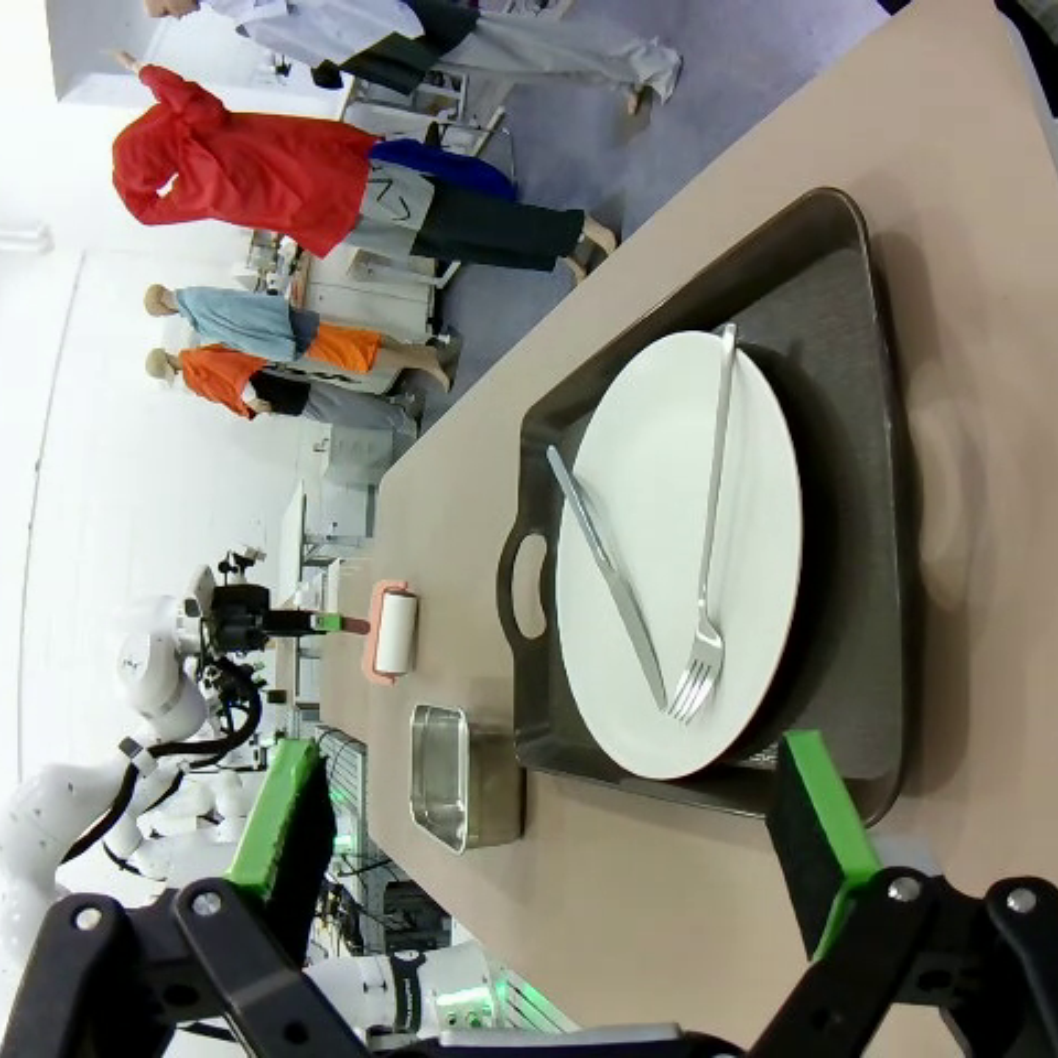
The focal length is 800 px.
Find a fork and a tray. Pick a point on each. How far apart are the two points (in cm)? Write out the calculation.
Fork: at (706, 660), depth: about 42.4 cm
Tray: at (799, 292), depth: about 40.0 cm
Difference in the image plane: about 20.3 cm
Depth difference = 42.4 - 40.0 = 2.4 cm
Straight-line distance = sqrt(difference in the image plane^2 + depth difference^2) = sqrt(20.3^2 + 2.4^2) = 20.4 cm
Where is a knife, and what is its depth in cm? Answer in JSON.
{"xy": [627, 607], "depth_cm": 50.3}
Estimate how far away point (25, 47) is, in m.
2.009
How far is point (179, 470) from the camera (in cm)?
431.8
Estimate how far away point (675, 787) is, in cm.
43.5
